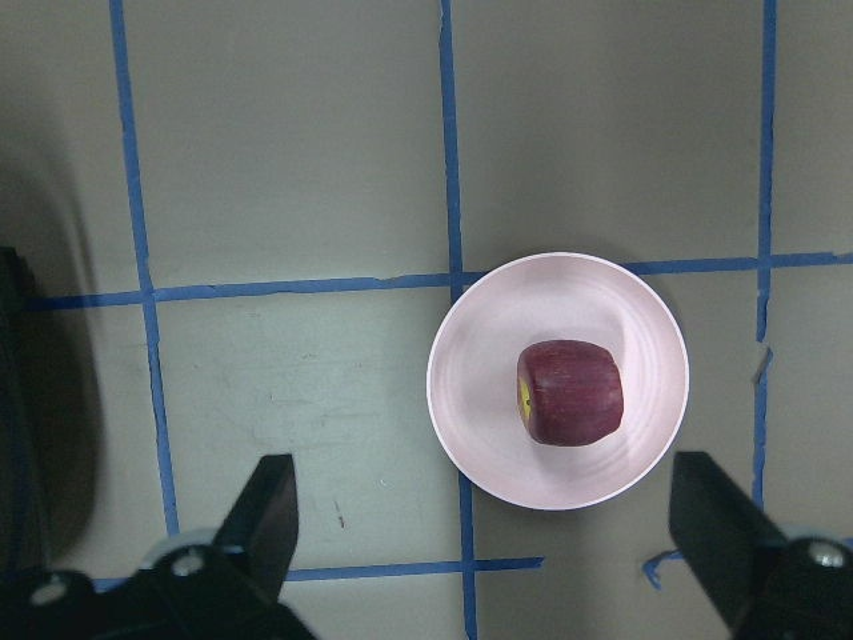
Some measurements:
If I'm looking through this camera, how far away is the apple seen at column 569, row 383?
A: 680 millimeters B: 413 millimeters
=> B
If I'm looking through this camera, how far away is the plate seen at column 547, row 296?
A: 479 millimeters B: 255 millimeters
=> A
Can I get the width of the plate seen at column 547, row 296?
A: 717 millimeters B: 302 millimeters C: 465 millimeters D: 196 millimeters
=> D
